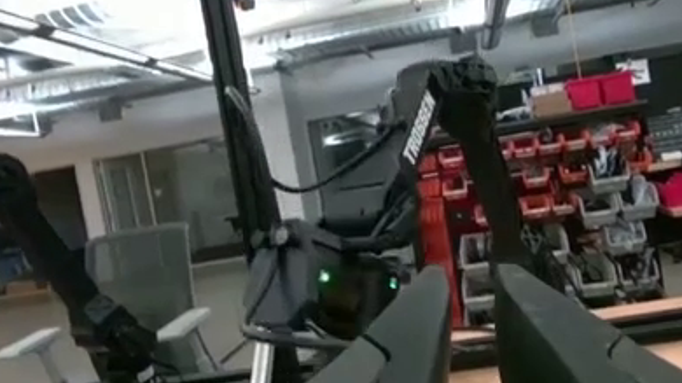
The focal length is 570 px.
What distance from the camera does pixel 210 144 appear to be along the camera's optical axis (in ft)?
15.450

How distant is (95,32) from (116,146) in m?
1.019

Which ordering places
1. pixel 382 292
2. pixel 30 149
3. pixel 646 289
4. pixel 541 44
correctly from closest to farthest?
pixel 382 292 → pixel 646 289 → pixel 541 44 → pixel 30 149

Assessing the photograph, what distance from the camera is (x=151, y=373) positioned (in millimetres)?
896

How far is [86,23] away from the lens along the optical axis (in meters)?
4.007

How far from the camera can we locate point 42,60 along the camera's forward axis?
448.3cm

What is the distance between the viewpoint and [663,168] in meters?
2.174

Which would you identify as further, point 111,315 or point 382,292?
point 111,315

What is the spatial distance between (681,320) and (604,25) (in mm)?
4147

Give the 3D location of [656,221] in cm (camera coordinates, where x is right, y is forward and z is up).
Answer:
(124.1, 209.7, -11.7)

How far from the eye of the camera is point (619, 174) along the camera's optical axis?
202.4 centimetres

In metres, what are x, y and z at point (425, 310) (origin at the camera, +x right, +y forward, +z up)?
(0.013, 0.082, -0.017)

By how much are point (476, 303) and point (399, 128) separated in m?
1.929

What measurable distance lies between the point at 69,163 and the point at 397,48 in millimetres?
2813

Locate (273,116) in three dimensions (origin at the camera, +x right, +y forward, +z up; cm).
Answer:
(-52.8, 472.0, 61.1)

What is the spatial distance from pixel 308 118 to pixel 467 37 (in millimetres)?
1442

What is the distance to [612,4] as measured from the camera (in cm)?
421.5

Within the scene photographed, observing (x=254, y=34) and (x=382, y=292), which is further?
(x=254, y=34)

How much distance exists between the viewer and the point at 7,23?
376.4 centimetres

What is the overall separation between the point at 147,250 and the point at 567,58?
11.480 ft

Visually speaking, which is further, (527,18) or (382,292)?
(527,18)

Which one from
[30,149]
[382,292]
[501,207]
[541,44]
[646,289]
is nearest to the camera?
[382,292]

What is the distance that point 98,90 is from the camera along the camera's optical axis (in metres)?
4.737
